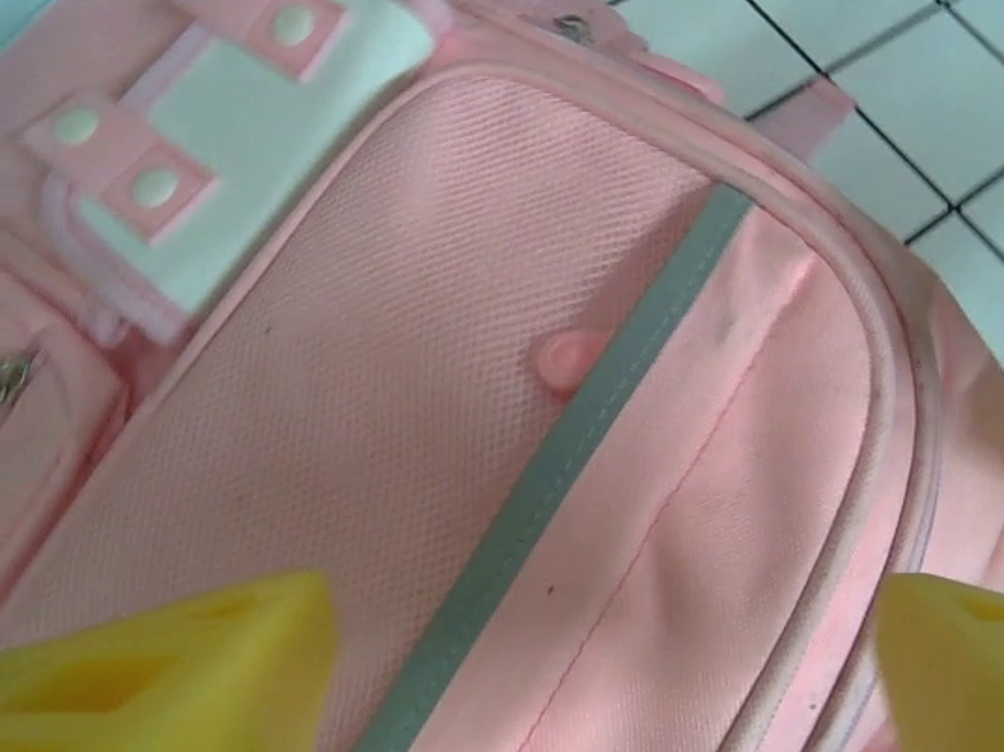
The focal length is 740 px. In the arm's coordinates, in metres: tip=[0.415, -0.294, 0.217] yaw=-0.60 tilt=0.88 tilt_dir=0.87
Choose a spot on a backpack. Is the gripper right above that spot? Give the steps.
Backpack: at (560, 446)
Where the gripper would land: (569, 627)
Offset right in the image ≈ -0.003 m
Offset up in the image ≈ 0.034 m
Image right, in the arm's axes = (cos(yaw), sin(yaw)) = (cos(-0.60), sin(-0.60)) = (0.825, -0.565)
Image up, in the arm's axes = (-sin(yaw), cos(yaw)) = (0.565, 0.825)
Move = offset right × image right + offset up × image up = -0.003 × (0.825, -0.565) + 0.034 × (0.565, 0.825) = (0.017, 0.030) m
New position = tip + move = (0.415, -0.294) + (0.017, 0.030) = (0.432, -0.264) m
Length of the move = √(0.017² + 0.030²) = 0.034 m
Lined up (within 0.02 m)? 0.034 ≥ 0.02, so no
